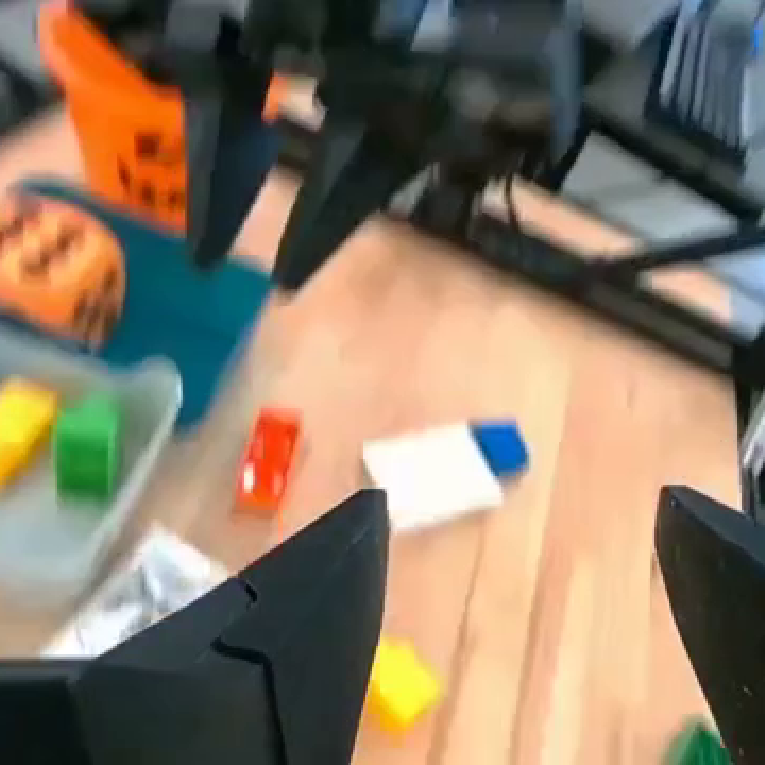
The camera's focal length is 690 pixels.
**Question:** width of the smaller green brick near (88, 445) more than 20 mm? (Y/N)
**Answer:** Y

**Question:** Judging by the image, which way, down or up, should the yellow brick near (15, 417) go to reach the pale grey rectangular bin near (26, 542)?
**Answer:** down

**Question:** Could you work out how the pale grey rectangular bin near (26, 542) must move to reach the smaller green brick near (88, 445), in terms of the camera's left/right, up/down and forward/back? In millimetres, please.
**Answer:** right 42 mm / up 57 mm / back 12 mm

